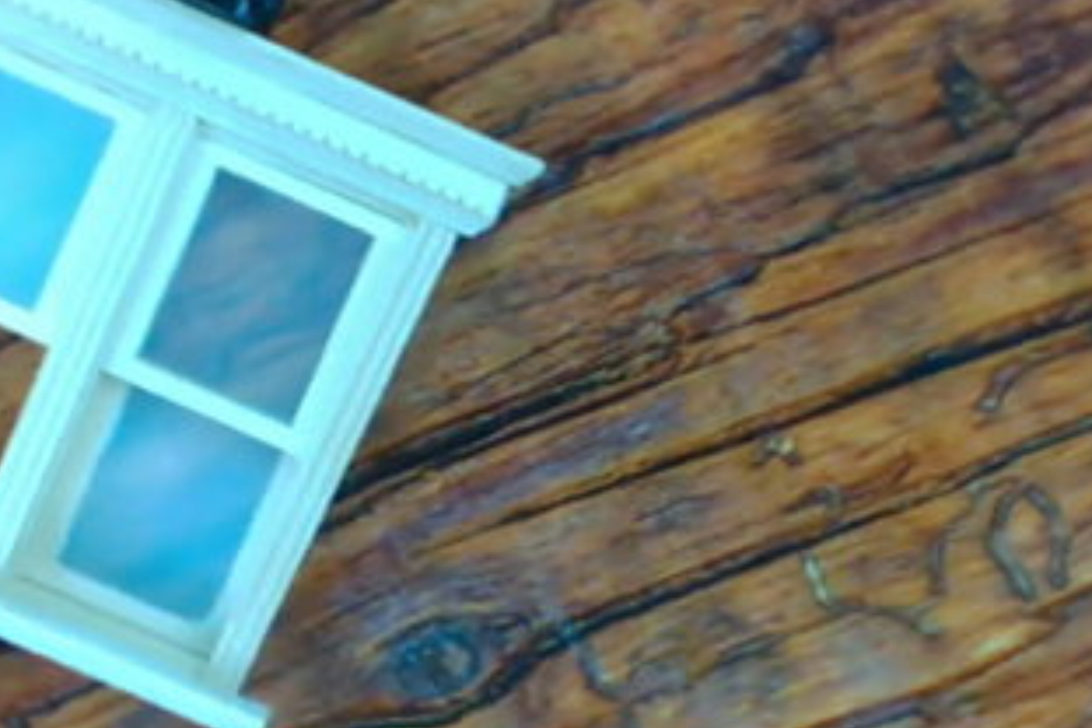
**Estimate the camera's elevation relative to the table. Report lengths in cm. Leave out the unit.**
37.1

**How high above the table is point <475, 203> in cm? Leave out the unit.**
2.0

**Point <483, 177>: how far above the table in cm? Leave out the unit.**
2.0

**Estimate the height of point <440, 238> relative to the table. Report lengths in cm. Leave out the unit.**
1.5

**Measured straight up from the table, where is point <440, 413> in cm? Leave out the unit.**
0.0

